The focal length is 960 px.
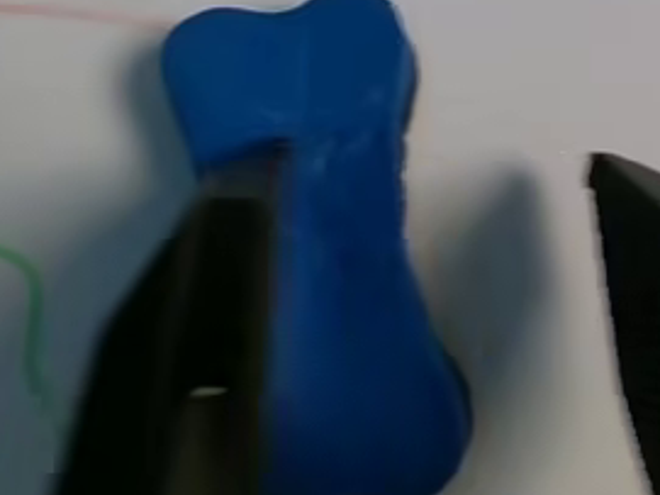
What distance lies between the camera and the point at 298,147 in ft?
0.48

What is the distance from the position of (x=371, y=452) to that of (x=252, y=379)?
46 millimetres

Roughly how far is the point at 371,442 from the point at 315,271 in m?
0.03

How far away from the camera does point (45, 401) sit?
16.7 cm

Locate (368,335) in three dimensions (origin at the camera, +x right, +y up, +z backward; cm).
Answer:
(0.6, -1.2, -13.9)

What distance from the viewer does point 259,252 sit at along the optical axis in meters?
0.10

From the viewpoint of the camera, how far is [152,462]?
3.15 inches

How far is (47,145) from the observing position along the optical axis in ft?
0.59

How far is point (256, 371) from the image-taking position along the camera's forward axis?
3.74 inches

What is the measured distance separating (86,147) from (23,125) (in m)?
0.01

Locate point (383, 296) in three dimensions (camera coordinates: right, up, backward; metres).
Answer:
(0.008, -0.007, -0.141)

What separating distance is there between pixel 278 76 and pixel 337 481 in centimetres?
6.1

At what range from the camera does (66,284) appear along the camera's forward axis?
0.569 ft

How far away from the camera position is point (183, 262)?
0.326ft

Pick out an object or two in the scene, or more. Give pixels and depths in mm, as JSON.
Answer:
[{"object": "bone", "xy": [317, 245], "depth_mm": 141}]
